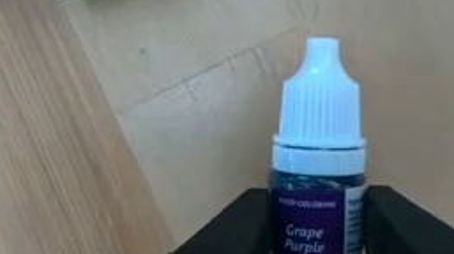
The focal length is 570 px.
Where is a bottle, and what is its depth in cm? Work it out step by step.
Pixel: (318, 184)
Edge pixels: (272, 169), (364, 169)
Apparent span = 364 - 272 = 92 px
Physical span ~ 1.7 cm
Distance from the camera = focal length * physical span / apparent span = 570 * 1.7 / 92 = 10.5 cm
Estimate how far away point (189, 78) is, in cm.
12.1
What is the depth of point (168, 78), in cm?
12.1
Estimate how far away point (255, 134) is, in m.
0.12
